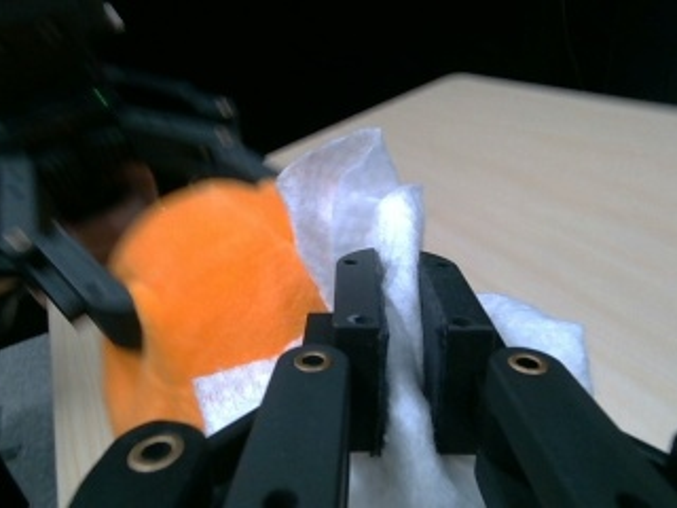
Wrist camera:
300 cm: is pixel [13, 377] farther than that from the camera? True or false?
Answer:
false
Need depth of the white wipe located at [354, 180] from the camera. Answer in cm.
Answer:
12.9 cm
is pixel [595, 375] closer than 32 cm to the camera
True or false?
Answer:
true
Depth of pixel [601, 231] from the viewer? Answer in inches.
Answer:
13.0 in
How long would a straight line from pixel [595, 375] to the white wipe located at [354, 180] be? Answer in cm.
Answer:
19.2 cm
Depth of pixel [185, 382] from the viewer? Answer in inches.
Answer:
4.6 in
